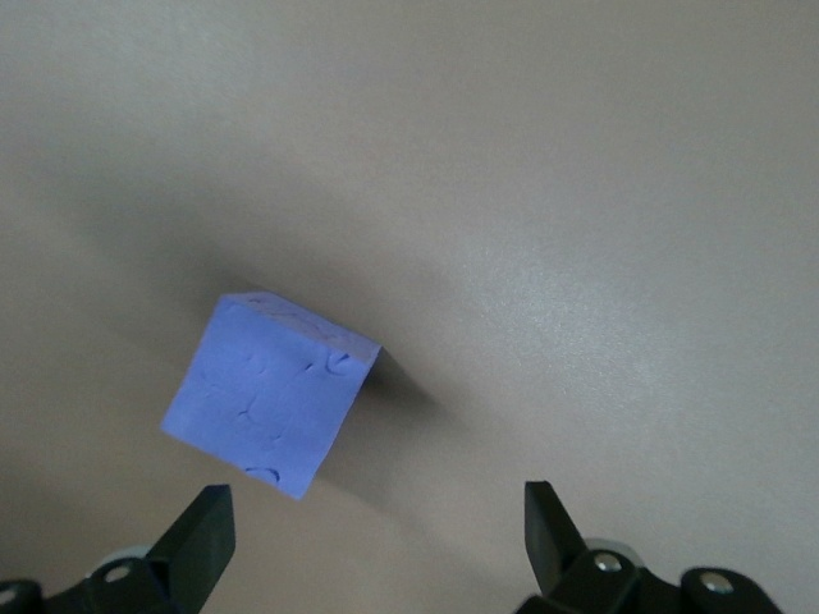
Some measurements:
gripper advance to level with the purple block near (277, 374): 0.03 meters
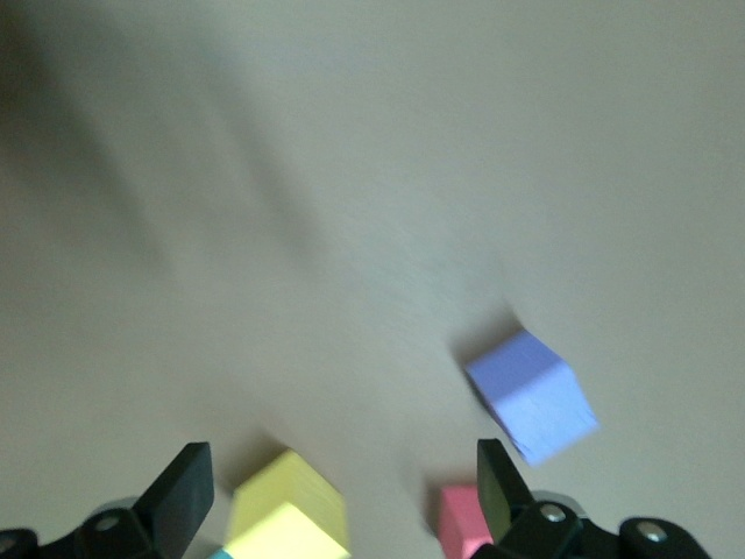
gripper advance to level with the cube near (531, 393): 0.14 meters
